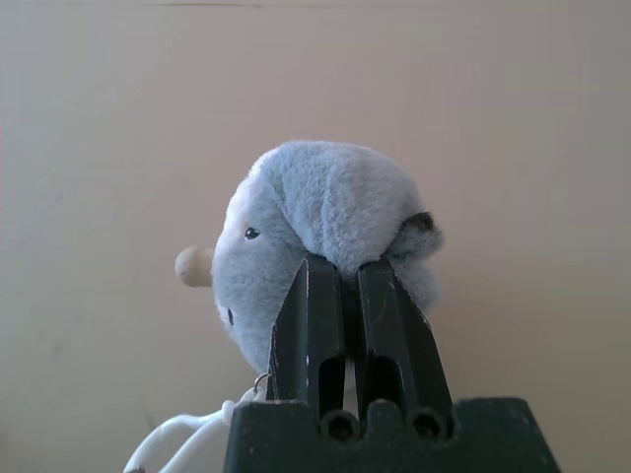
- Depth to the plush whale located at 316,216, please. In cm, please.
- Looks like 11.1 centimetres.
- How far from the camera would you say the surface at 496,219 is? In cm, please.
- About 18.5 centimetres.
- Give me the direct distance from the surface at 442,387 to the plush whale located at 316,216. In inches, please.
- Around 2.2 inches.
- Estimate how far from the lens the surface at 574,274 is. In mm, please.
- It's 163 millimetres away.
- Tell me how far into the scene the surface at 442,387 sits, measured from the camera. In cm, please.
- Maybe 7.6 centimetres.
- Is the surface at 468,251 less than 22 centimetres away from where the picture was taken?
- yes
